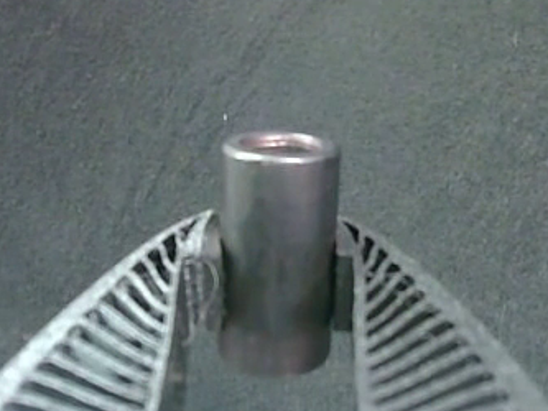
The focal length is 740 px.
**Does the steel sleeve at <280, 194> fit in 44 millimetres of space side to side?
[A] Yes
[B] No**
[A]

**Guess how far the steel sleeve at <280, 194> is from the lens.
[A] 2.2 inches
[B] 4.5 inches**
[B]

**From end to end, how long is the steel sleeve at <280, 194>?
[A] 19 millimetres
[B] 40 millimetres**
[B]

